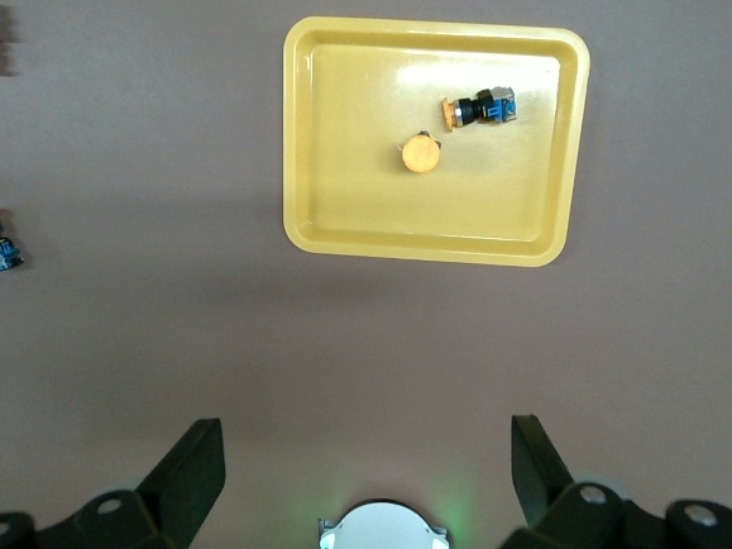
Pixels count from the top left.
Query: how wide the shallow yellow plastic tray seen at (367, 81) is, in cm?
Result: 33 cm
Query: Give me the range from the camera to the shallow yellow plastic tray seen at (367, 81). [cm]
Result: 56 cm
